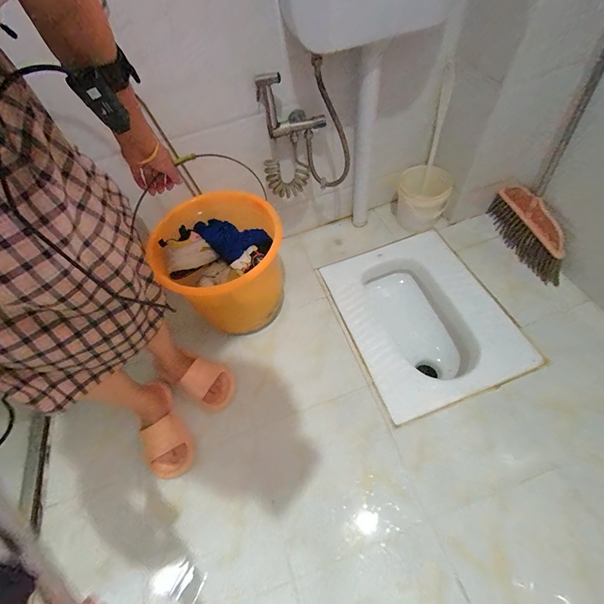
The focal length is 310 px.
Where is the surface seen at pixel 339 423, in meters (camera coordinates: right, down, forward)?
(0.093, 0.302, 0.761)

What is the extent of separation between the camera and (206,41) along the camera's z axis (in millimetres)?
677

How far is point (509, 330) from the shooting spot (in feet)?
2.799

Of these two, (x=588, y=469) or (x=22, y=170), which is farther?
(x=588, y=469)

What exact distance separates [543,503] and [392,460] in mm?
306

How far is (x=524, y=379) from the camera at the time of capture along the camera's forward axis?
30.71 inches

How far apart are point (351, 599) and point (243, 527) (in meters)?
0.253

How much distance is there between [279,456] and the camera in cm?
75.6

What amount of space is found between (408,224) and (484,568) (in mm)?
952

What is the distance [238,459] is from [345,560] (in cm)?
31.4

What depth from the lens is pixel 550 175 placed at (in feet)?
2.809

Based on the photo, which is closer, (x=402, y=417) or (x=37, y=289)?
(x=37, y=289)

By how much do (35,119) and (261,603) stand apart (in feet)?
2.859

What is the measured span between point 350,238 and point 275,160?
1.321 feet

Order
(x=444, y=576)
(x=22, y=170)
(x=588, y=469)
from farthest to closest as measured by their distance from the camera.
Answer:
(x=588, y=469), (x=444, y=576), (x=22, y=170)

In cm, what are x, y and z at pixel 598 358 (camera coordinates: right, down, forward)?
(81.3, 15.5, 84.1)

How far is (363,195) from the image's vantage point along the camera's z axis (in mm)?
1051

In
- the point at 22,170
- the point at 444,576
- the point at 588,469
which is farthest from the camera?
the point at 588,469

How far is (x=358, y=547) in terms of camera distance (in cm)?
62.9

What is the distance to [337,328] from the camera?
887mm

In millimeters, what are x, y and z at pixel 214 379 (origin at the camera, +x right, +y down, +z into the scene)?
(-229, 204, 805)

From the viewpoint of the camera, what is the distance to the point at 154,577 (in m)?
0.632

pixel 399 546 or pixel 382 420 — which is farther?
pixel 382 420
